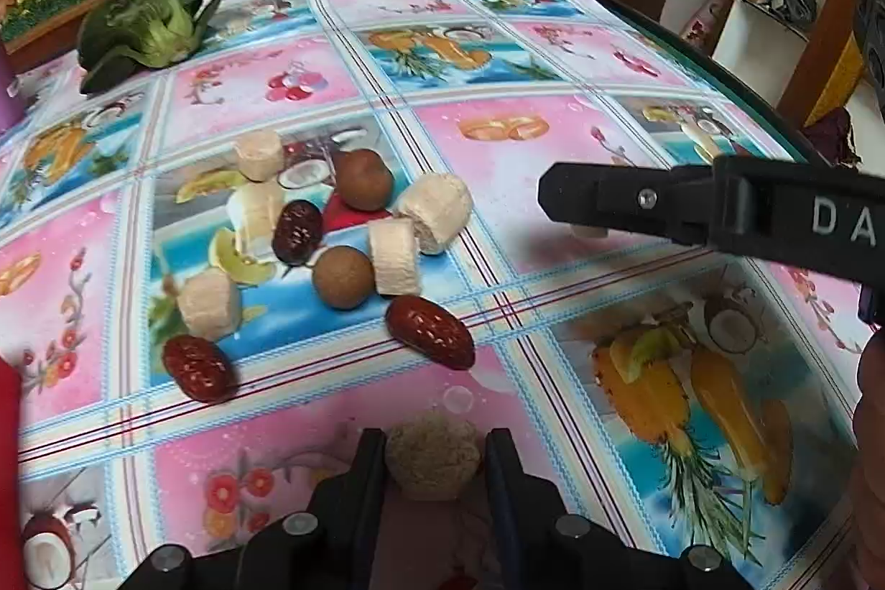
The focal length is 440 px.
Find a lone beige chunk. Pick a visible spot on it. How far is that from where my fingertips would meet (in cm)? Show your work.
Where the fingertips would meet: at (431, 447), depth ≈ 13.1 cm
Lone beige chunk: at (432, 461), depth ≈ 10.9 cm
Ahead = object depth - fingertip depth = 10.9 - 13.1 = -2.2 cm
Right of the fingertips ≈ 0.0 cm
Down from the fingertips ≈ -0.2 cm
Distance = √(ahead² + right² + down²) = √((-2.2)² + 0.0² + (-0.2)²) = 2.2 cm
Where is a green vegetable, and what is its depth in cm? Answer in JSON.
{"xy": [151, 24], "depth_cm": 22.4}
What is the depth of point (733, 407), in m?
0.142
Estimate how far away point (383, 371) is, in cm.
14.3
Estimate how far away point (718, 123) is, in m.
0.266
